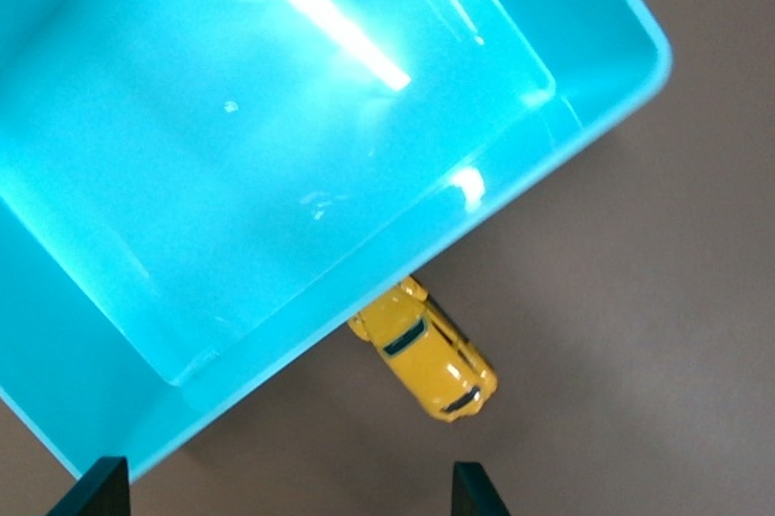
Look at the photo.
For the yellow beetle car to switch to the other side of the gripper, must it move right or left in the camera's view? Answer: left
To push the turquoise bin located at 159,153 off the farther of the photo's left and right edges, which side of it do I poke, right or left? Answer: left
